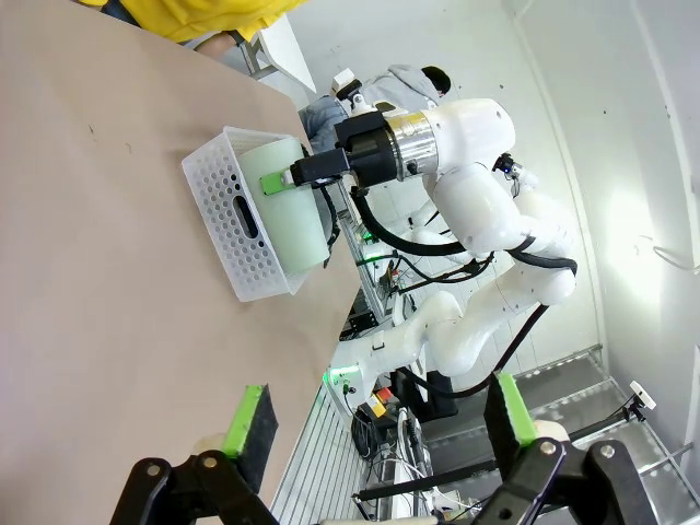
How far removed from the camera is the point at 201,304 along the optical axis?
40.7 centimetres

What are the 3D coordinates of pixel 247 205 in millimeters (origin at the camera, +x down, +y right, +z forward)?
(-71, -115, 433)

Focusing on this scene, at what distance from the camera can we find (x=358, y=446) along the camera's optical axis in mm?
1089

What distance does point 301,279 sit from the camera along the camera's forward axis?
0.520 metres

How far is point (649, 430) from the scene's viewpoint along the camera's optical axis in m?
2.707

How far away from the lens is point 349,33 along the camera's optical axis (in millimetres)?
3127

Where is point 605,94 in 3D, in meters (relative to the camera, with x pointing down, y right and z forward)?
(-1.160, 1.701, 2.083)

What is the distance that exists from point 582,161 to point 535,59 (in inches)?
38.11

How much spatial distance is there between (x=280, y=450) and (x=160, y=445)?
0.202 meters

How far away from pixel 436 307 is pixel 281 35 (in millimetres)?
1144

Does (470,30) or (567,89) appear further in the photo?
(470,30)

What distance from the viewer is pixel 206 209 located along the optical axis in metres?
0.449

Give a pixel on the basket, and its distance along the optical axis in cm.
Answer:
(236, 219), 44.2 cm

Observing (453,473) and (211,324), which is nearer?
(211,324)

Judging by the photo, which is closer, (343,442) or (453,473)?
(453,473)

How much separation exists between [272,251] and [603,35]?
2.503 meters

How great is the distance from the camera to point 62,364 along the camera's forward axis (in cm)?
21.7

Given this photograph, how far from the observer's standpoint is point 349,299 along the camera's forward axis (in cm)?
98.3
